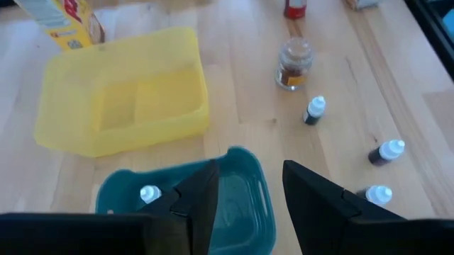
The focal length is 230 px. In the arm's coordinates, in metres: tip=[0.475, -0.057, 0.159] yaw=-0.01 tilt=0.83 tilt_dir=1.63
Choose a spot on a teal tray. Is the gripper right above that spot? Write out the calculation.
Teal tray: at (243, 236)
Spot straight below the gripper: (250, 214)
Offset right in the picture ≈ -0.009 m
Offset up in the picture ≈ -0.021 m
Picture right, in the arm's axes = (cos(yaw), sin(yaw)) = (cos(-0.01), sin(-0.01)) = (1.000, -0.010)
Picture up, in the arm's axes = (-sin(yaw), cos(yaw)) = (0.010, 1.000)
Move = offset right · picture right + offset up · picture up = -0.009 · (1.000, -0.010) + (-0.021) · (0.010, 1.000) = (-0.009, -0.021) m
Target = tip + move = (0.475, -0.057) + (-0.009, -0.021) = (0.466, -0.078) m
Distance to move = √((-0.009)² + (-0.021)²) = 0.023 m
Lined up (within 0.02 m)? 0.023 ≥ 0.02, so no
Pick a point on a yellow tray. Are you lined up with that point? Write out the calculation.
Yellow tray: at (125, 98)
Spot straight below the gripper: (250, 214)
Offset right in the picture ≈ -0.171 m
Offset up in the picture ≈ 0.159 m
Picture right, in the arm's axes = (cos(yaw), sin(yaw)) = (cos(-0.01), sin(-0.01)) = (1.000, -0.010)
Picture up, in the arm's axes = (-sin(yaw), cos(yaw)) = (0.010, 1.000)
Move = offset right · picture right + offset up · picture up = -0.171 · (1.000, -0.010) + 0.159 · (0.010, 1.000) = (-0.169, 0.161) m
Target = tip + move = (0.475, -0.057) + (-0.169, 0.161) = (0.306, 0.104) m
Distance to move = √((-0.169)² + 0.161²) = 0.233 m
Lined up (within 0.02 m)? 0.233 ≥ 0.02, so no
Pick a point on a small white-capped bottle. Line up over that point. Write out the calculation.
Small white-capped bottle: at (314, 112)
Spot straight below the gripper: (250, 214)
Offset right in the picture ≈ 0.077 m
Offset up in the picture ≈ 0.104 m
Picture right, in the arm's axes = (cos(yaw), sin(yaw)) = (cos(-0.01), sin(-0.01)) = (1.000, -0.010)
Picture up, in the arm's axes = (-sin(yaw), cos(yaw)) = (0.010, 1.000)
Move = offset right · picture right + offset up · picture up = 0.077 · (1.000, -0.010) + 0.104 · (0.010, 1.000) = (0.078, 0.103) m
Target = tip + move = (0.475, -0.057) + (0.078, 0.103) = (0.553, 0.046) m
Distance to move = √(0.078² + 0.103²) = 0.129 m
Already lined up (within 0.02 m)? 0.129 ≥ 0.02, so no
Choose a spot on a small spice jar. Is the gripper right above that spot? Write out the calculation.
Small spice jar: at (295, 55)
Spot straight below the gripper: (250, 214)
Offset right in the picture ≈ 0.059 m
Offset up in the picture ≈ 0.164 m
Picture right, in the arm's axes = (cos(yaw), sin(yaw)) = (cos(-0.01), sin(-0.01)) = (1.000, -0.010)
Picture up, in the arm's axes = (-sin(yaw), cos(yaw)) = (0.010, 1.000)
Move = offset right · picture right + offset up · picture up = 0.059 · (1.000, -0.010) + 0.164 · (0.010, 1.000) = (0.061, 0.163) m
Target = tip + move = (0.475, -0.057) + (0.061, 0.163) = (0.536, 0.106) m
Distance to move = √(0.061² + 0.163²) = 0.174 m
Lined up (within 0.02 m)? 0.174 ≥ 0.02, so no
